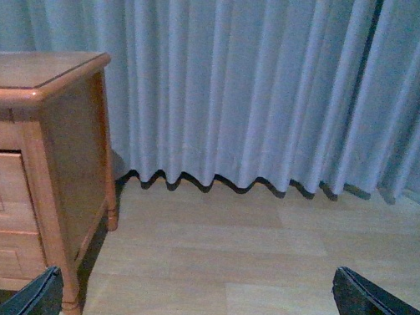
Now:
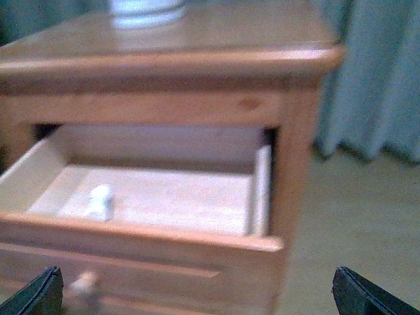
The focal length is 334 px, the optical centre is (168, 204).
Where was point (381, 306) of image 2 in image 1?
on the gripper
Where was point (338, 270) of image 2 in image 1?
on the gripper
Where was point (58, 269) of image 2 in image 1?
on the gripper
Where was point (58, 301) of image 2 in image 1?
on the gripper
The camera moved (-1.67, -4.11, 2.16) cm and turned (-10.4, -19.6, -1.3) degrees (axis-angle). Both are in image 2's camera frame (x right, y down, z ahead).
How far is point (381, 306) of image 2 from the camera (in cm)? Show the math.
In image 1: it moves with the camera, so can't triangulate
Depth by eye ≈ 8.1 cm
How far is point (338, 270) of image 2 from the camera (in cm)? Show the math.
In image 1: it moves with the camera, so can't triangulate
Depth by eye ≈ 9.9 cm
